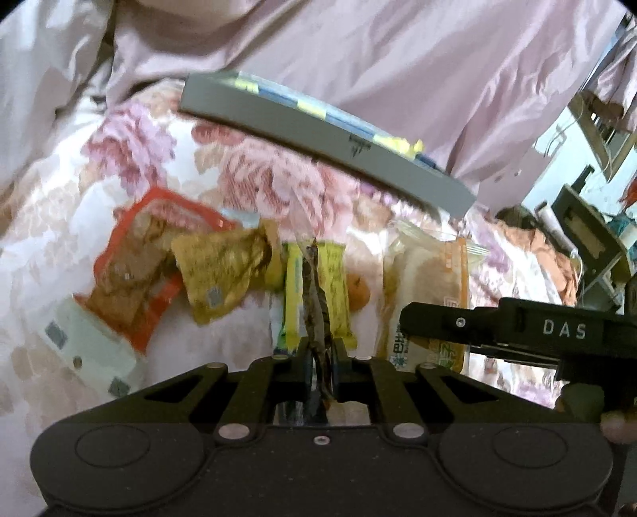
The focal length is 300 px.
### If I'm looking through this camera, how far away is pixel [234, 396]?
7.3 centimeters

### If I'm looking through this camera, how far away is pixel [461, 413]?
6.2 centimeters

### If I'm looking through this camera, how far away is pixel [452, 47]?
42.8 centimeters

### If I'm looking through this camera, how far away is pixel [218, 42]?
33.2 centimeters

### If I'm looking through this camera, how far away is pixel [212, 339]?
18.4 centimeters

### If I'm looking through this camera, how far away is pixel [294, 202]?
29.3 centimeters

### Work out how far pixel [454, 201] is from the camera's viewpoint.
31.9 centimeters

